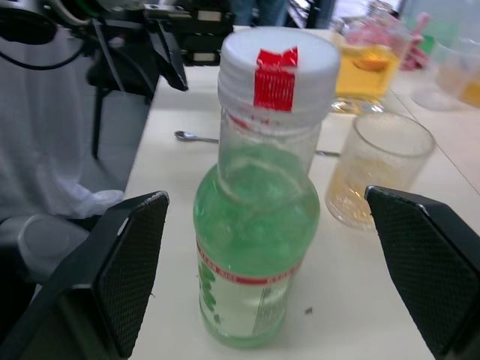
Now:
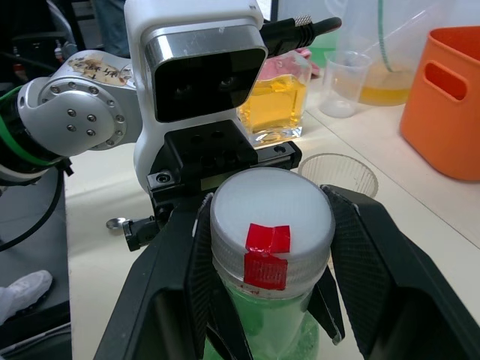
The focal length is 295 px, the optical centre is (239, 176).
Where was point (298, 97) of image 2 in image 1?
[387, 71]
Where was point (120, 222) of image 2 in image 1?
[186, 135]
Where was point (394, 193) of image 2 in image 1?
[463, 190]
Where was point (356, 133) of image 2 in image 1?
[443, 128]
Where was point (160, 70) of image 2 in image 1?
moved
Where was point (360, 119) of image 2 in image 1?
[454, 117]
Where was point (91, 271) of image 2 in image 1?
[152, 161]
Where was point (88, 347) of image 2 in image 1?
hidden
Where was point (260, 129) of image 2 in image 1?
[338, 95]
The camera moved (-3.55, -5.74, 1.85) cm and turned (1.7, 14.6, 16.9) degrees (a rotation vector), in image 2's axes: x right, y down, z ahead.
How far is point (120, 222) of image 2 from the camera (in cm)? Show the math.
Match in image 1: (186, 135)
Lens distortion: small
Corrected for the turn = (186, 135) rotated by (-1.7, -14.6, -16.9) degrees = (95, 171)
Disparity in y = 171 - 222 = -51 px
Pixels from centre = 171 - 176 = -5 px
Depth = (focal length * move down - pixels from centre * move ahead) / disparity = (295 * (-5.74) - (-5) * 1.85) / (-51) = (-1693.3 - (-9.25)) / (-51) = -1684.05 / (-51) = 33.0 cm
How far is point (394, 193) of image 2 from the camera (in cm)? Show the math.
Match in image 1: (463, 190)
Lens distortion: small
Corrected for the turn = (463, 190) rotated by (-1.7, -14.6, -16.9) degrees = (359, 150)
Disparity in y = 150 - 193 = -43 px
Pixels from centre = 150 - 176 = -26 px
Depth = (focal length * move down - pixels from centre * move ahead) / disparity = (295 * (-5.74) - (-26) * 1.85) / (-43) = (-1693.3 - (-48.1)) / (-43) = -1645.2 / (-43) = 38.3 cm
